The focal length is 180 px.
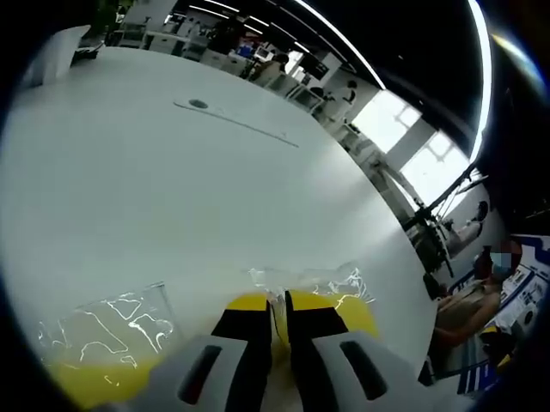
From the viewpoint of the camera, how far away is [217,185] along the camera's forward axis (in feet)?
0.60

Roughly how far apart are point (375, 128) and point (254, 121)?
5.32m

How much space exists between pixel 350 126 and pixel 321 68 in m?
1.89

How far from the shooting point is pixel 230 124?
0.30 m

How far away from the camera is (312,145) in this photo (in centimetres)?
50.1

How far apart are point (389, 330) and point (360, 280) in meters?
0.10

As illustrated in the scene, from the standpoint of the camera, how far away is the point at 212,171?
193 mm

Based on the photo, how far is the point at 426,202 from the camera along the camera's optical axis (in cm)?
325.9

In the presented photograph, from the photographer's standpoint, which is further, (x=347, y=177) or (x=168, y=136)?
(x=347, y=177)

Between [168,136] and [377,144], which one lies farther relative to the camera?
[377,144]

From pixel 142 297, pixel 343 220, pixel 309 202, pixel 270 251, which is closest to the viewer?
pixel 142 297

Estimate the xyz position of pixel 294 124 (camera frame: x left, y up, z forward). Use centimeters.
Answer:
(-5.4, 26.7, 55.6)

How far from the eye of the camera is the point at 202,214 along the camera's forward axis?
15.0 cm

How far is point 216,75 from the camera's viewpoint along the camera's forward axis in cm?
52.1

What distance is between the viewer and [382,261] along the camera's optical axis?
0.972 ft

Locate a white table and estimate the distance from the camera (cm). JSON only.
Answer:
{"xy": [172, 189], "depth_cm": 14.6}

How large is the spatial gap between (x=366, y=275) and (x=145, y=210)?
28.3 centimetres

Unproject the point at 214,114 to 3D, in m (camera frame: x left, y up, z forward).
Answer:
(0.117, 0.168, 0.290)
